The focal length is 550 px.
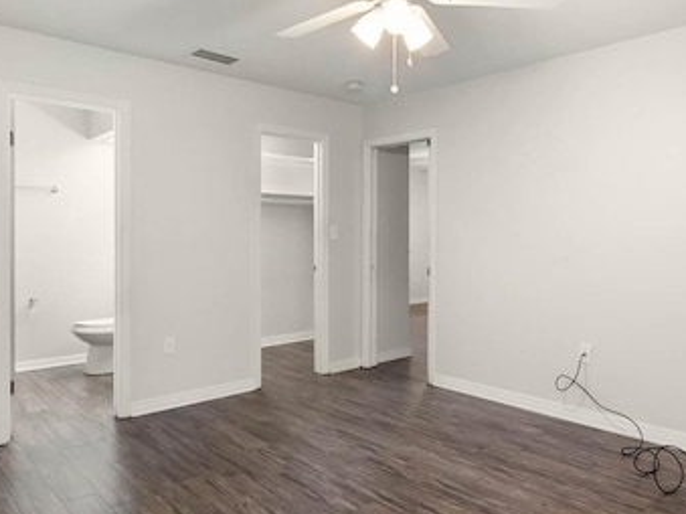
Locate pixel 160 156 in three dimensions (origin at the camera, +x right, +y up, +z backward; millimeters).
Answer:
(-1294, 729, -4090)

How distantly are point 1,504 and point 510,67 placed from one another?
3997 mm

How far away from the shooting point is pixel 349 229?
16.9ft

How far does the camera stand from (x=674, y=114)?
3123 mm

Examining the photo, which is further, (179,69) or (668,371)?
(179,69)

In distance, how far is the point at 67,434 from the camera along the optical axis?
12.0 ft

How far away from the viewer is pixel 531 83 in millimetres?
3855

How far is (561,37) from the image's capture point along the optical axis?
129 inches

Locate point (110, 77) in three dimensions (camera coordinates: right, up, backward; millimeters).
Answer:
(-1555, 1218, -3853)

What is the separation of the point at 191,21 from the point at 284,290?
12.4ft

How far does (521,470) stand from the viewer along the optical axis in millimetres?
2923

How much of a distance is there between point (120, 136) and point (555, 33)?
9.71 feet

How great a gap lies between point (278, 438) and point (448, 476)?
1144 millimetres

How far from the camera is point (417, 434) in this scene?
3.51 metres

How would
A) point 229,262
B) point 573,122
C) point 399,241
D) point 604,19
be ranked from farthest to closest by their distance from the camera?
point 399,241 → point 229,262 → point 573,122 → point 604,19

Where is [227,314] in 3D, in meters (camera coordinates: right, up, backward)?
(-0.89, -0.45, -4.46)

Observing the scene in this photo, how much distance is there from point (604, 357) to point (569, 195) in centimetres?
111

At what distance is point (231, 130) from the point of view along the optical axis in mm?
4425

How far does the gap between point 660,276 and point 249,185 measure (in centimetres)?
307

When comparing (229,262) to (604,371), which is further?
(229,262)

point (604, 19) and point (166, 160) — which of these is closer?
point (604, 19)

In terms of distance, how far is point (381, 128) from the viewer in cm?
503

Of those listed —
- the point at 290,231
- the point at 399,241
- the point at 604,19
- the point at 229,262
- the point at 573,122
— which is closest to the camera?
the point at 604,19
